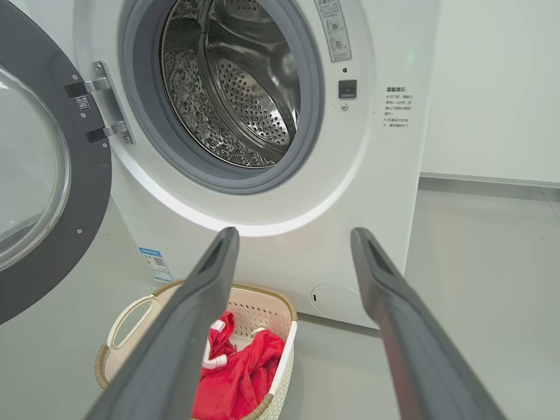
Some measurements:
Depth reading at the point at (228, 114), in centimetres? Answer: 82.8 cm
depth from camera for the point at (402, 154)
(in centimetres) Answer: 34.6 cm
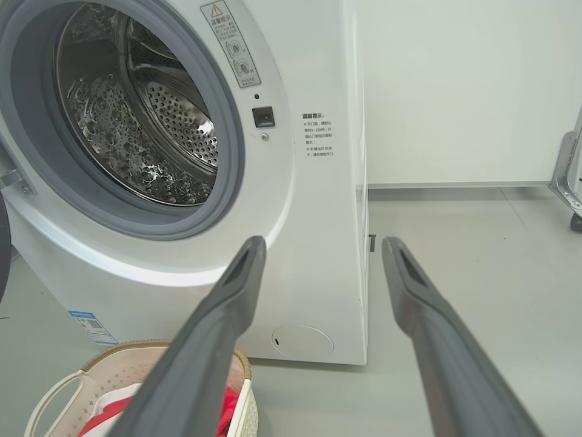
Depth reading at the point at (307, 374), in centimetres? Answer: 52.5 cm
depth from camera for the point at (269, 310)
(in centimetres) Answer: 45.3 cm
